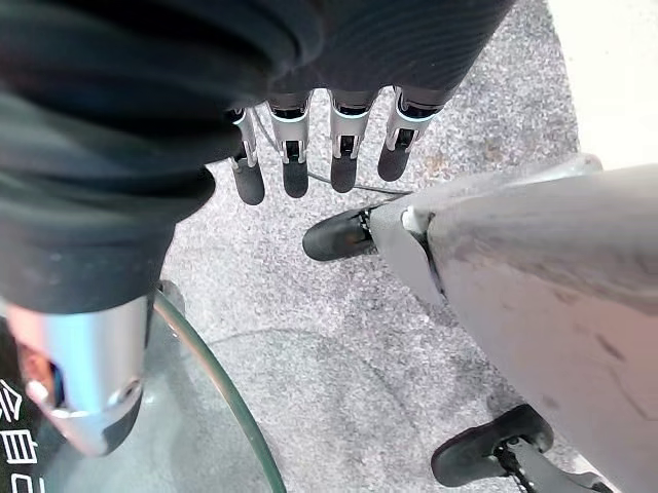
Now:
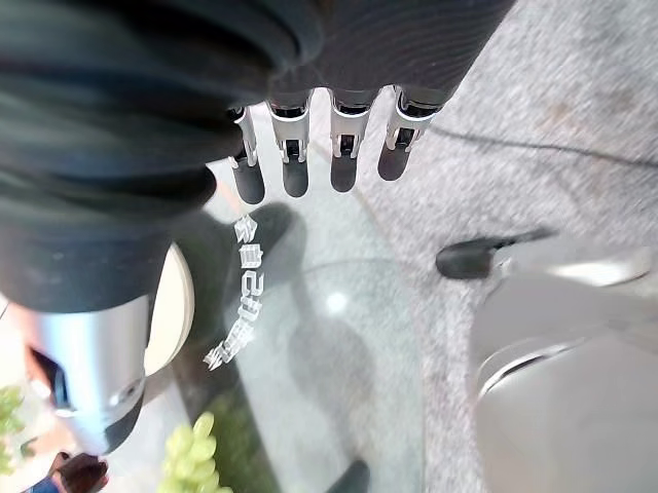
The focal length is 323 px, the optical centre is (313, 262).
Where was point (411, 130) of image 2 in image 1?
on the gripper
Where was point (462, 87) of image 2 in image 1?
hidden
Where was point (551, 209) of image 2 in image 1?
hidden
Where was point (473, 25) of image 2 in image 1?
on the gripper
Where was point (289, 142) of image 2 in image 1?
on the gripper
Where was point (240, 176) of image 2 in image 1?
on the gripper
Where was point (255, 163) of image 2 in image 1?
on the gripper
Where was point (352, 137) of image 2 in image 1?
on the gripper
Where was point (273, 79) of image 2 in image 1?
on the gripper
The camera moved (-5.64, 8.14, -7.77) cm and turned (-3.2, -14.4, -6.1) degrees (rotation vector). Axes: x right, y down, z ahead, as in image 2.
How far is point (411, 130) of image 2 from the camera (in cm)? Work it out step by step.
Same point in image 1: it moves with the camera, so can't triangulate
Estimated depth ~ 13.5 cm
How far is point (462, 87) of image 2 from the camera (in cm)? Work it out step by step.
Same point in image 1: hidden, so can't triangulate
Estimated depth ~ 58.2 cm
